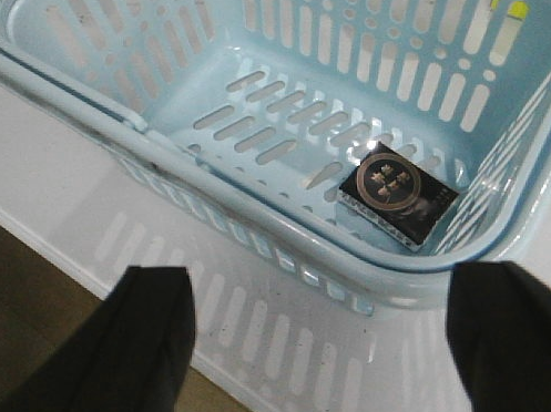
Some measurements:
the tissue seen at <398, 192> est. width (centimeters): 7.0
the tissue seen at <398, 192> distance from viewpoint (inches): 15.8
